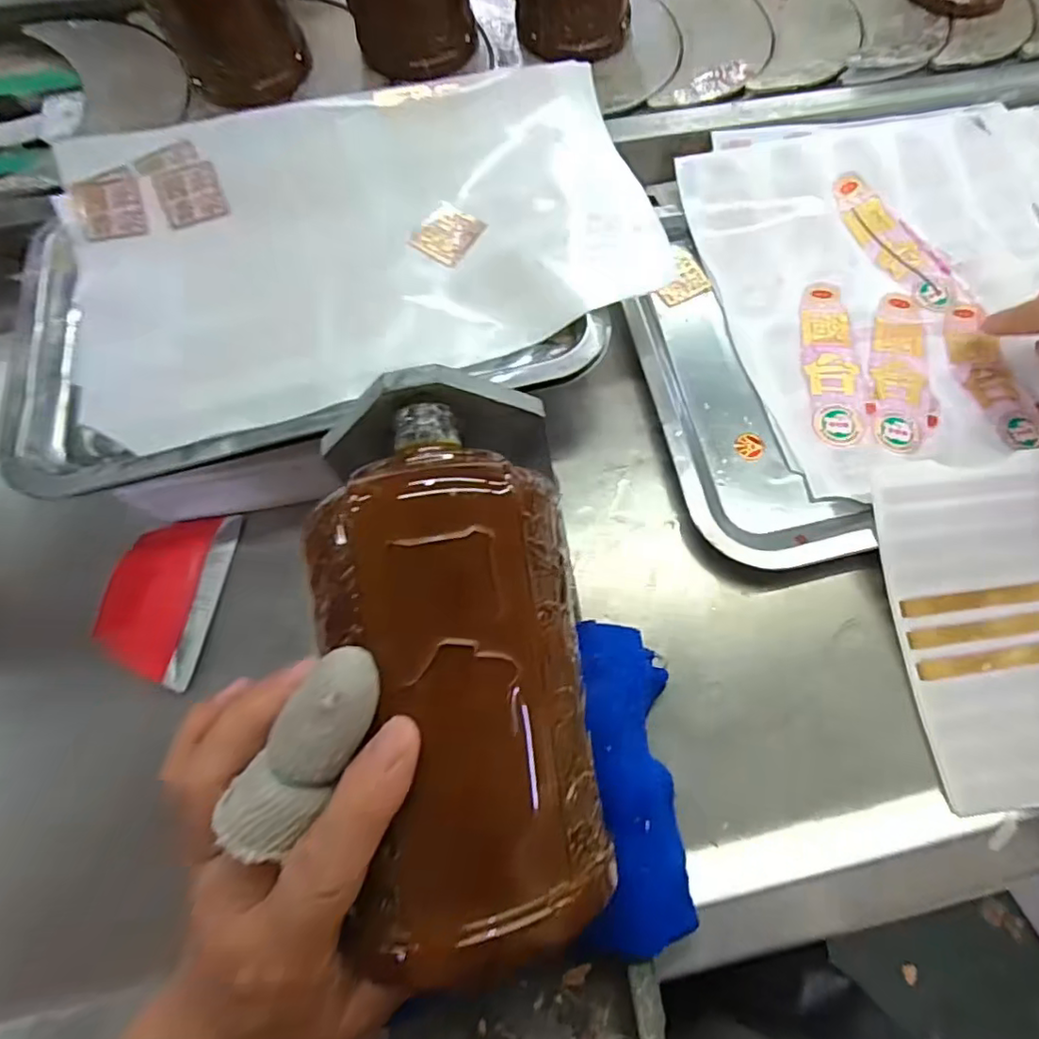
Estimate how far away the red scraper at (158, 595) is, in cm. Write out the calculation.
Endpoints: (230, 517), (171, 693)
Physical size ≈ 9.8 cm
Size in the image = √((230 - 171)² + (693 - 517)²) = 186 px
Focal length ≈ 600 px
Distance = focal length × physical size / size in the image = 600 × 9.8 / 186 = 31.6 cm
